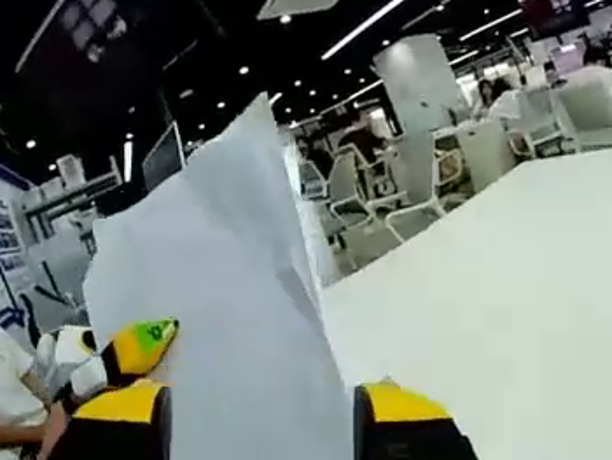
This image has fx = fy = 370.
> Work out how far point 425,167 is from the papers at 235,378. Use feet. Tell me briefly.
Going straight from point 425,167 to the papers at 235,378 covers 6.6 ft.
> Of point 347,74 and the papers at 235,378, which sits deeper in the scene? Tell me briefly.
Ranking point 347,74 and the papers at 235,378 by depth, the farther comes out as point 347,74.
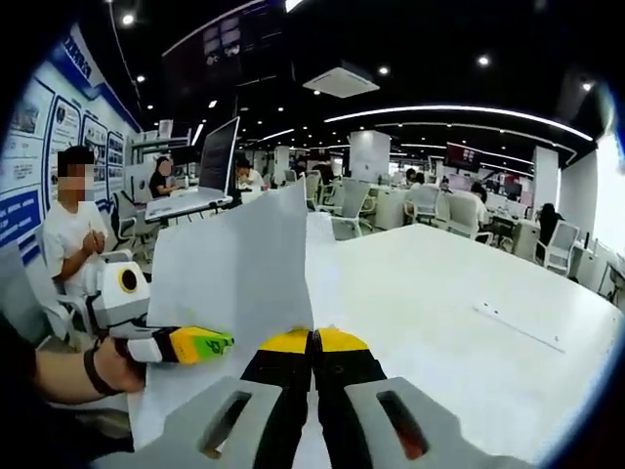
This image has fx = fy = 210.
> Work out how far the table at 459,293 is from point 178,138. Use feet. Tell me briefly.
Going straight from the table at 459,293 to point 178,138 covers 16.4 ft.
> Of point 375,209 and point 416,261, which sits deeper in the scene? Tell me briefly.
Ranking point 375,209 and point 416,261 by depth, the farther comes out as point 375,209.
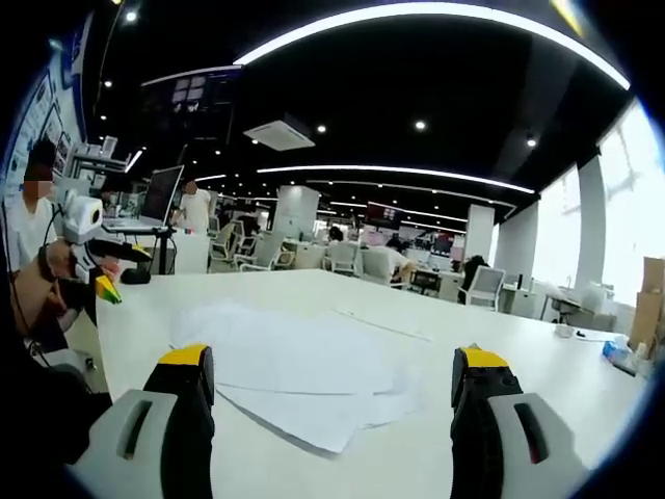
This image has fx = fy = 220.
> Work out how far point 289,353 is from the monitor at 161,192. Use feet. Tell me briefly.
Going straight from point 289,353 to the monitor at 161,192 covers 2.7 ft.
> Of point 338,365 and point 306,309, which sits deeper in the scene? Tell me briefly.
Ranking point 338,365 and point 306,309 by depth, the farther comes out as point 306,309.
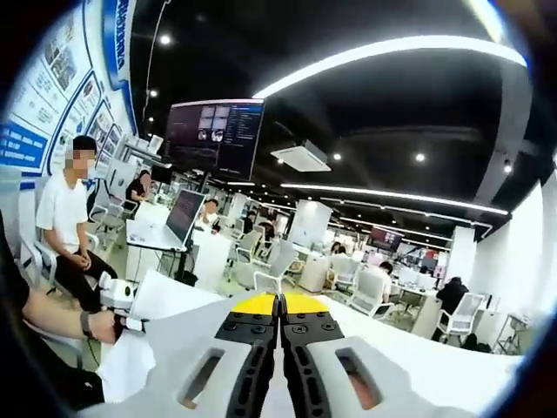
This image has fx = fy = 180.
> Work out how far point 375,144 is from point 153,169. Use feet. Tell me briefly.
Going straight from point 375,144 to point 153,169 covers 16.4 ft.
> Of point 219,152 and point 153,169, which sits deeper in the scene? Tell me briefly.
Ranking point 219,152 and point 153,169 by depth, the farther comes out as point 153,169.
